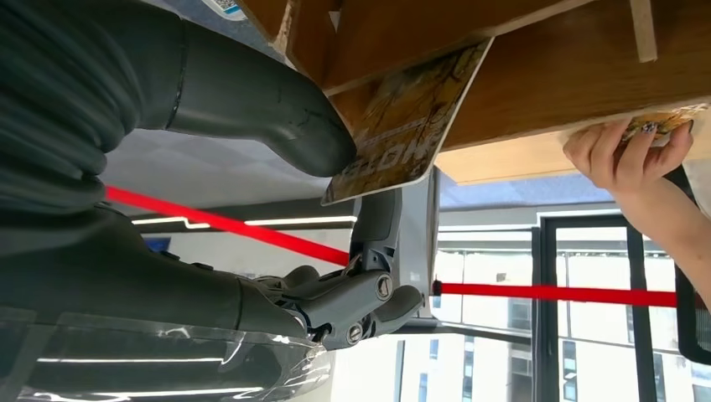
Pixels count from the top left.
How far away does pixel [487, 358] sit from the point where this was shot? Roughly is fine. Looks like 3.1 m.
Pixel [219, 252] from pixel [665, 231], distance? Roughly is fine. About 4.3 m.
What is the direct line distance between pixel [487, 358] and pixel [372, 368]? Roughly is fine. Straight line: 1.0 m.
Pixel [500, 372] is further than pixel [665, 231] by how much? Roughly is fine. By about 2.5 m.
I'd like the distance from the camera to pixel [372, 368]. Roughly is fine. 3.2 m.
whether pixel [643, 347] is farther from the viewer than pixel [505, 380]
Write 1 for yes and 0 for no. 0
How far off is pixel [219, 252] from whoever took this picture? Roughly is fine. 4.3 m, roughly.
